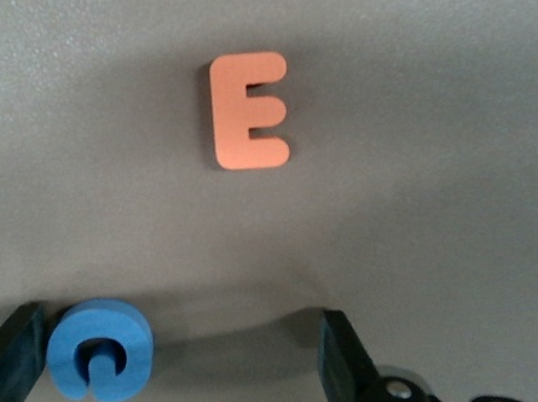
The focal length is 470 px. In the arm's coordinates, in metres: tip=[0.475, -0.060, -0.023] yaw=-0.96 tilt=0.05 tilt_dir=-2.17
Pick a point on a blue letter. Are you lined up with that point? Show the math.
Blue letter: at (102, 350)
Going straight down, the gripper lands at: (182, 331)
Offset right in the picture ≈ -0.023 m
Offset up in the picture ≈ 0.007 m (measured parallel to the ground, though from here the point appears below the landing spot)
Picture right, in the arm's axes = (cos(yaw), sin(yaw)) = (cos(-0.96), sin(-0.96)) = (0.574, -0.819)
Picture up, in the arm's axes = (-sin(yaw), cos(yaw)) = (0.819, 0.574)
Move = offset right × picture right + offset up × picture up = -0.023 × (0.574, -0.819) + 0.007 × (0.819, 0.574) = (-0.007, 0.023) m
New position = tip + move = (0.475, -0.060) + (-0.007, 0.023) = (0.468, -0.037) m
Distance to move = √((-0.007)² + 0.023²) = 0.024 m
Lined up (within 0.02 m)? 0.024 ≥ 0.02, so no
